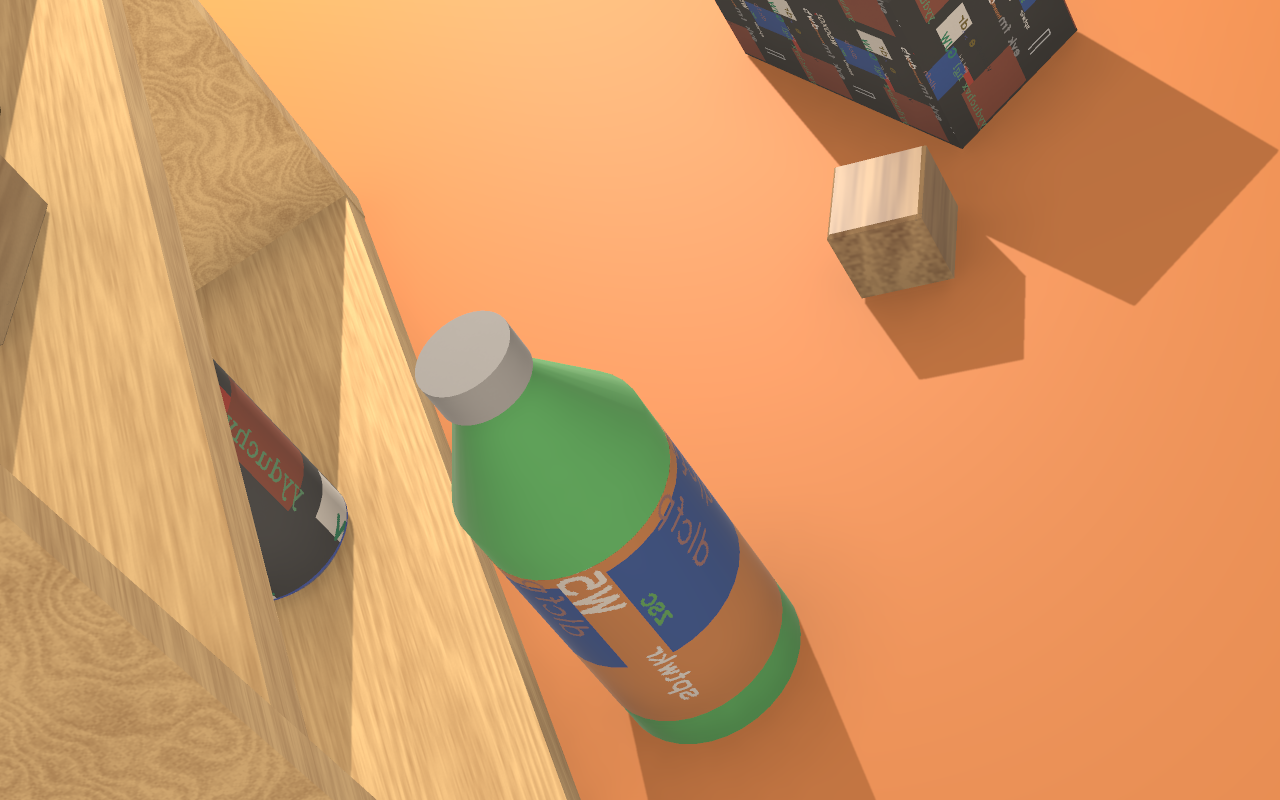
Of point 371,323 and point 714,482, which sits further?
point 371,323

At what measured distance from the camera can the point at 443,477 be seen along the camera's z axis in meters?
0.780

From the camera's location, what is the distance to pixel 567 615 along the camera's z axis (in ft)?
2.042

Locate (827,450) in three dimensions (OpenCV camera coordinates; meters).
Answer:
(0.064, 0.017, 0.723)

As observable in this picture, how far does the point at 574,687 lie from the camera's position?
71.0 centimetres

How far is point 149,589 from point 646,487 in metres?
0.154

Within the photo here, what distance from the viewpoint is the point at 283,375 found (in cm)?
86.1

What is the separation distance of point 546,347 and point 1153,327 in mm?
242

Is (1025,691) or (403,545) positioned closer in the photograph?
(1025,691)

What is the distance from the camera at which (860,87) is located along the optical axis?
81.1cm

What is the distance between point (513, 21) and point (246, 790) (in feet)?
1.899

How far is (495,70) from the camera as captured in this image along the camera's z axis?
37.55 inches

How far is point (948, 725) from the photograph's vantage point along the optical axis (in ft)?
2.079

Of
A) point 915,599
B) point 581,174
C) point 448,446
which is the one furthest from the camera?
point 581,174

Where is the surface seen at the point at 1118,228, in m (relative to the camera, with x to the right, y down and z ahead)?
(0.163, -0.058, 0.725)

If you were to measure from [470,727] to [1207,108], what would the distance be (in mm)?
331

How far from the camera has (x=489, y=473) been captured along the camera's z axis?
0.591m
